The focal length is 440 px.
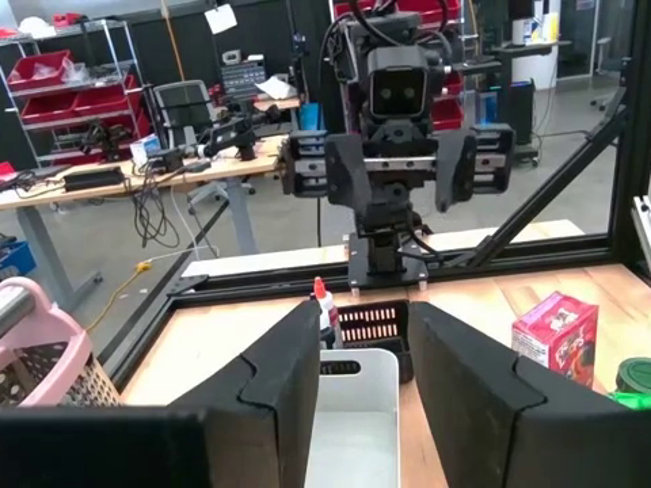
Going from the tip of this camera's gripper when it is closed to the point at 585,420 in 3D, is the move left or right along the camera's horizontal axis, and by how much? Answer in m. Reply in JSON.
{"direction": "right", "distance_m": 0.017}

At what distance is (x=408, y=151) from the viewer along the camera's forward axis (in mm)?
360

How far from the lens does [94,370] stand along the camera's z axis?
13.56 inches

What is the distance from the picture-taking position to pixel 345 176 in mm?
341

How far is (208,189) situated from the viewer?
4102mm

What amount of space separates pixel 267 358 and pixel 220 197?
4.11 meters

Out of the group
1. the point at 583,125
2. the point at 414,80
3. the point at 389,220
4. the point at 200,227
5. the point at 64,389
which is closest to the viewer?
the point at 64,389

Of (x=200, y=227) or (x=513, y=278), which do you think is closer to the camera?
(x=513, y=278)

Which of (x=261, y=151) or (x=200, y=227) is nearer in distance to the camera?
(x=261, y=151)

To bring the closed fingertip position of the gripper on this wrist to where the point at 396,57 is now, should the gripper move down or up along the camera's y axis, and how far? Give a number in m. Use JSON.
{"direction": "up", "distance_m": 0.165}

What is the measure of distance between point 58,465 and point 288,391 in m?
0.04

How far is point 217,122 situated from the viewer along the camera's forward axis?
2162mm

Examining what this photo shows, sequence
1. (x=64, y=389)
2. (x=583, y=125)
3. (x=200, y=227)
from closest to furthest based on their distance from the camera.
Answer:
(x=64, y=389), (x=200, y=227), (x=583, y=125)

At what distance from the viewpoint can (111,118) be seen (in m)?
4.41

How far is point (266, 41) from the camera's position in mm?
4265

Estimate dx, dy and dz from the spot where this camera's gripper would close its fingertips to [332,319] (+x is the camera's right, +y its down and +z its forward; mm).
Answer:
(-2, 69, 412)

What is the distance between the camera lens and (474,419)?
0.229 feet

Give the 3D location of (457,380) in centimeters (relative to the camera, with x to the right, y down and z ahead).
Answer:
(2.3, 2.4, 7.6)

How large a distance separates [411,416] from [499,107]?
3880mm

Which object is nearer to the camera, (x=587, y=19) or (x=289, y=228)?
(x=289, y=228)

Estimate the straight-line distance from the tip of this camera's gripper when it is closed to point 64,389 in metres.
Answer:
0.29

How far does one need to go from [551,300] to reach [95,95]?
16.136 ft

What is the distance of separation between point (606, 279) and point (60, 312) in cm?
69.0

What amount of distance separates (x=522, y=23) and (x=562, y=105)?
1132 mm

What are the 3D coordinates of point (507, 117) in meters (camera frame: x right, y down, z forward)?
(1.559, -1.084, 3.747)

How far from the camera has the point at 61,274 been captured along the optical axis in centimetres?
266.3

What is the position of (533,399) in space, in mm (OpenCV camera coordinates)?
(29, 21, 60)
